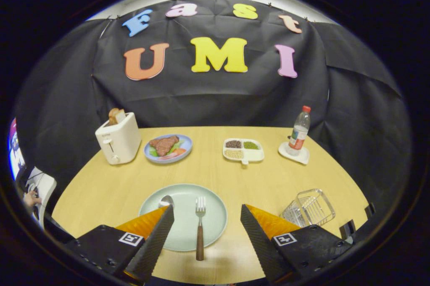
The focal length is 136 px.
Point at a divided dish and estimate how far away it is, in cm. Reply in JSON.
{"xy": [243, 151], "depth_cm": 50.2}
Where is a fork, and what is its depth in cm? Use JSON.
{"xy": [199, 228], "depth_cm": 24.3}
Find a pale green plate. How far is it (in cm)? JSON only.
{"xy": [187, 195], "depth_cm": 32.9}
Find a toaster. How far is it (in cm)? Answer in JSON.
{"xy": [118, 139], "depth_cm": 37.1}
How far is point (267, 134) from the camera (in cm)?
67.8
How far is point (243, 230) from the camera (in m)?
0.239
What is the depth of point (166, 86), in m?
0.737
